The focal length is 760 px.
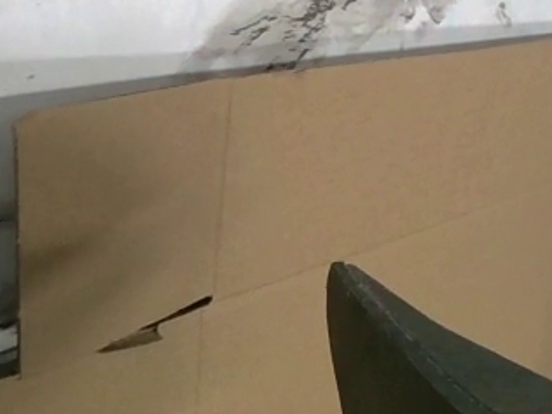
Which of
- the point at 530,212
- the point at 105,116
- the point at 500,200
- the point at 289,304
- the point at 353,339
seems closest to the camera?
the point at 353,339

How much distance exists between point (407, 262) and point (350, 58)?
7.6 cm

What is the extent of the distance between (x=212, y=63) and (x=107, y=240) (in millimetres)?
51

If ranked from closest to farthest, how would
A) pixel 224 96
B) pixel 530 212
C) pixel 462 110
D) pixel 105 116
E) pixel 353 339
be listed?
pixel 353 339, pixel 105 116, pixel 224 96, pixel 462 110, pixel 530 212

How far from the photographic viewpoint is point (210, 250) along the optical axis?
18.7cm

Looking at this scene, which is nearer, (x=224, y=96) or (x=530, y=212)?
(x=224, y=96)

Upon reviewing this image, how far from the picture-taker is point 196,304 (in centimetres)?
19.1

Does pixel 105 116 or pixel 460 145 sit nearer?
pixel 105 116

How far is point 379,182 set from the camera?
23.2 cm

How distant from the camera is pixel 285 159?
197mm

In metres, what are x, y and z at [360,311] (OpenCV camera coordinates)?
(0.013, 0.017, 0.125)

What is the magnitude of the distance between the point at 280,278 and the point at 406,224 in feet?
0.19

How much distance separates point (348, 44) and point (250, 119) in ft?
0.17

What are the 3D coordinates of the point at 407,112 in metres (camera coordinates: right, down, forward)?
(0.039, -0.028, 0.232)

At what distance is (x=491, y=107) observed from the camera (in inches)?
10.54

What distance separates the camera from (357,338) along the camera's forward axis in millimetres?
127

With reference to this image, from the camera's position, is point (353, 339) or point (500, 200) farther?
point (500, 200)

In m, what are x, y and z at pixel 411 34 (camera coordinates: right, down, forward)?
(0.041, -0.053, 0.238)

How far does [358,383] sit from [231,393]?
0.303 feet

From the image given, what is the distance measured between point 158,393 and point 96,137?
0.239 feet

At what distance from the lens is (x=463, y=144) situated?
0.859 feet

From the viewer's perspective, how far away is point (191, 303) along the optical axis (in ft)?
0.62

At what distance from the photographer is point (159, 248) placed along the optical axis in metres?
0.17
